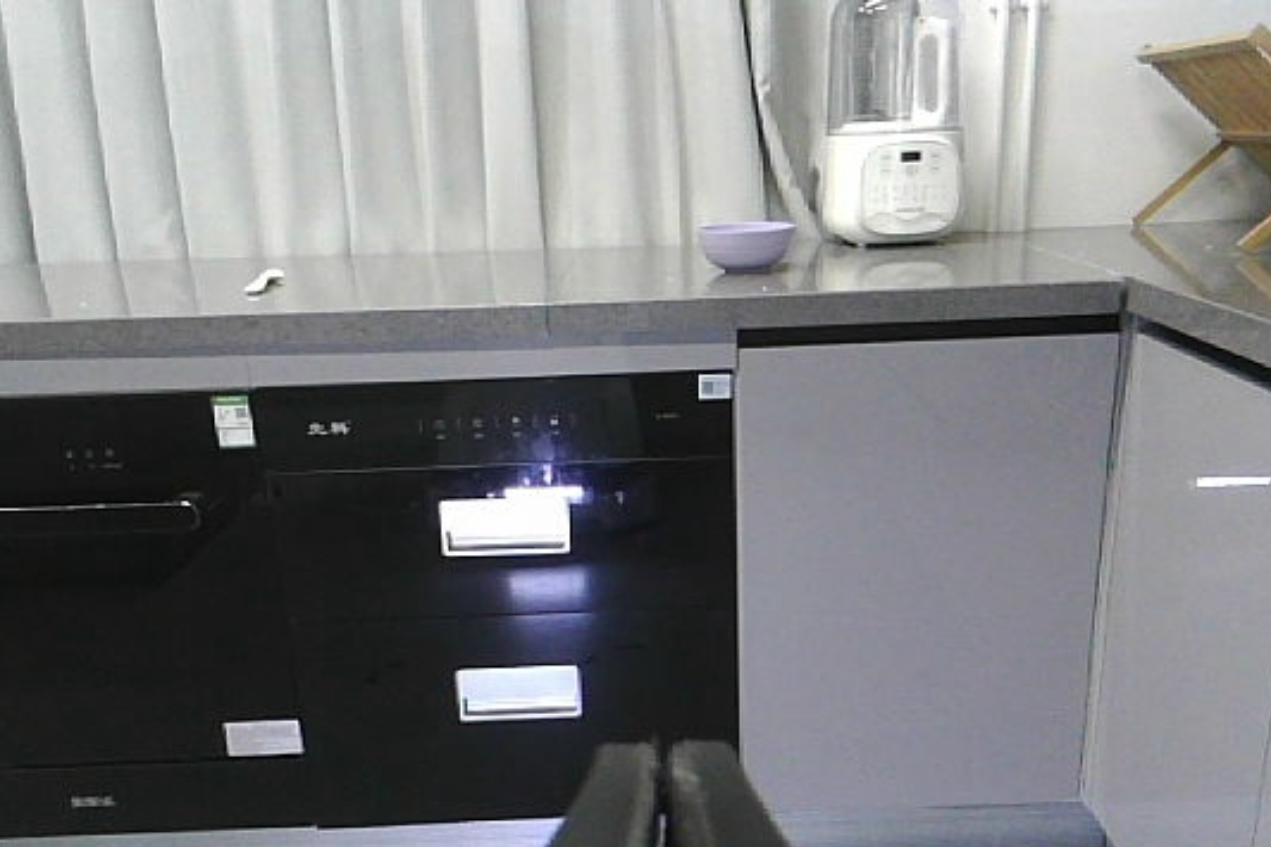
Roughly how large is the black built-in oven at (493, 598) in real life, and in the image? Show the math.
Physical span ≈ 57.6 cm
Edges: (291, 608), (734, 588)
Apparent span = √((734 − 291)² + (608 − 588)²) = 443 px
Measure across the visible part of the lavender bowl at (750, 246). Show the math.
Physical span ≈ 11.3 cm
Edges: (702, 246), (788, 246)
Apparent span = 788 − 702 = 86 px
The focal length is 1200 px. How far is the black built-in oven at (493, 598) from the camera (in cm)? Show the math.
Distance from the camera = focal length × physical span ÷ apparent span = 1200 × 57.6 ÷ 443 = 156.0 cm
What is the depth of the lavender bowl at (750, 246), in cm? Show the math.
Distance from the camera = focal length × physical span ÷ apparent span = 1200 × 11.3 ÷ 86 = 157.7 cm
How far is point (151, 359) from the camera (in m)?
1.440
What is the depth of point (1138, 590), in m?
1.433
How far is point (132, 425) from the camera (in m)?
1.471
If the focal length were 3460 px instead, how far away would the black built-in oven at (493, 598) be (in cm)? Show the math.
Distance from the camera = focal length × physical span ÷ apparent span = 3460 × 57.6 ÷ 443 = 449.9 cm
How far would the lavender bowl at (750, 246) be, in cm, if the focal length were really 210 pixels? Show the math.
Distance from the camera = focal length × physical span ÷ apparent span = 210 × 11.3 ÷ 86 = 27.6 cm
